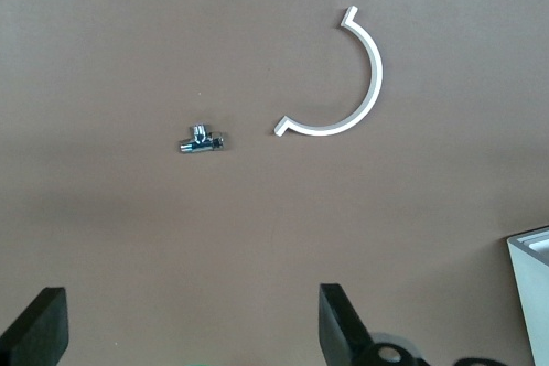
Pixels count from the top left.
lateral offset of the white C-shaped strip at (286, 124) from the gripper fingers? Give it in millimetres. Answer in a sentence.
The left/right displacement of the white C-shaped strip at (286, 124) relative to the tool tip is 96 mm to the right.
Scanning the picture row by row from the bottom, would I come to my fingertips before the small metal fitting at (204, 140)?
Yes.
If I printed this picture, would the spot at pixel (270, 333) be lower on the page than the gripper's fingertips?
Yes.
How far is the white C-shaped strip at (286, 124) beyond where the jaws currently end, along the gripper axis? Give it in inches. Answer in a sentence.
In the gripper's forward direction, the gap from the tips to the white C-shaped strip at (286, 124) measures 16.5 in.
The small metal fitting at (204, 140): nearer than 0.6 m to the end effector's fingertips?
yes
